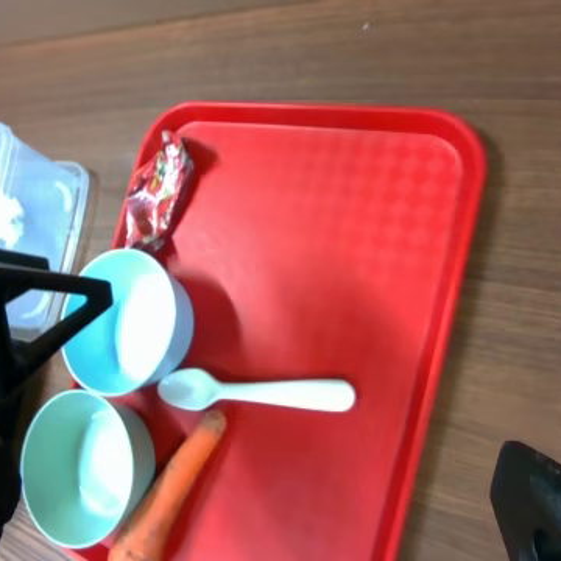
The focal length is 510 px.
[INFO] the red candy wrapper L/R of the fingertips: Left.
[INFO] the red candy wrapper approach depth from the gripper tips: 0.386 m.
